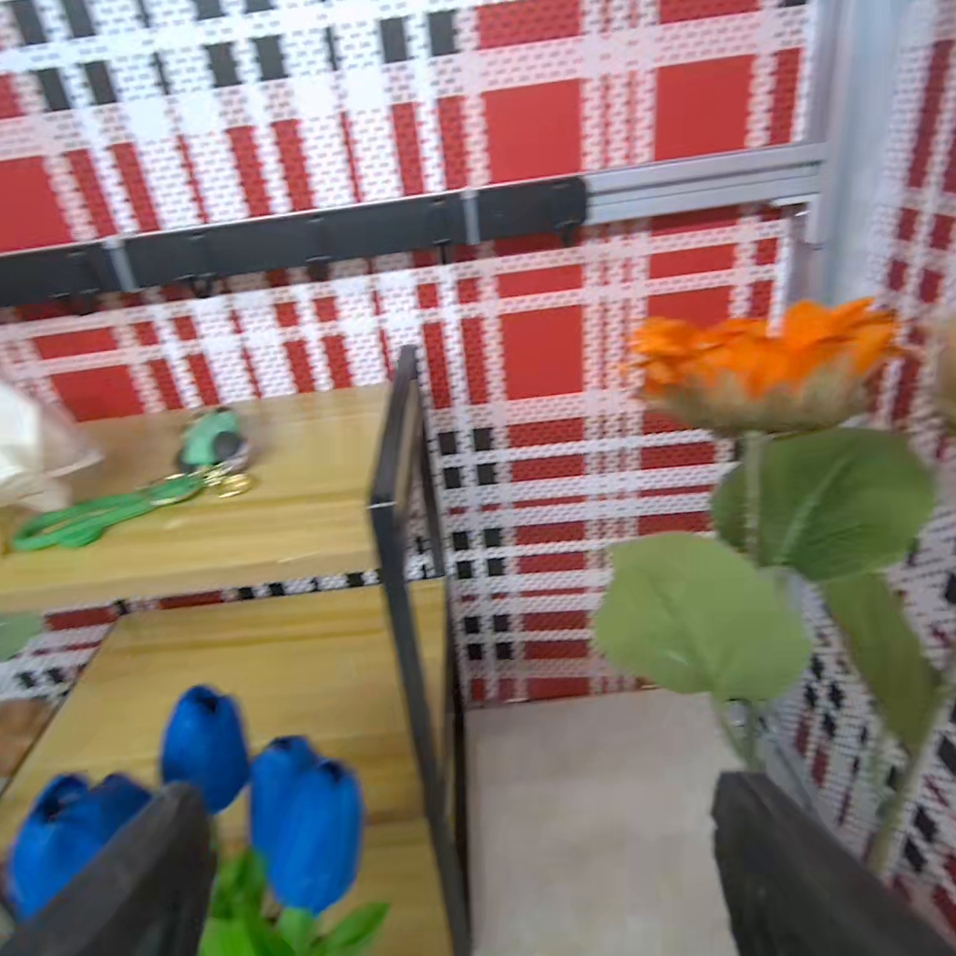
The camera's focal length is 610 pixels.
- A rangefinder aimed at the green keychain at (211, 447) accidentally measured the leaf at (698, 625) instead. Is the resulting reading for the green keychain too high or too low?
= too low
- If this photo were cropped to just its right half, would most of the leaf survive the crop?
= yes
- Is it wrong to say that the leaf sits right of the green keychain from the camera's point of view?
= no
- Which direction, right or left, would you tug the green keychain to get it nearer the middle of the image?
= right
- If a depth map placed the green keychain at the distance where the leaf really is, would the mapped distance for the green keychain be too low or too high?
= too low
